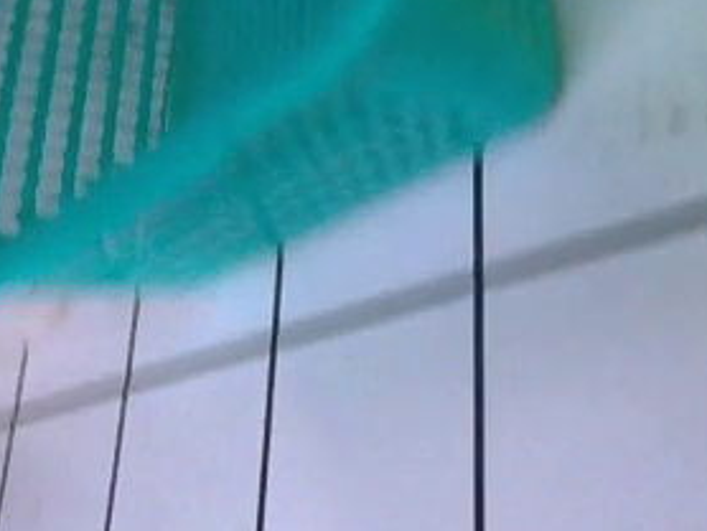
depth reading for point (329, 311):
36.1 cm
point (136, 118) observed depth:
44.1 cm
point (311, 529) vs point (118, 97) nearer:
point (311, 529)
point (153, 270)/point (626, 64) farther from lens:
point (153, 270)
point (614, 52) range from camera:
29.3 cm
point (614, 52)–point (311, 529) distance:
18.1 cm
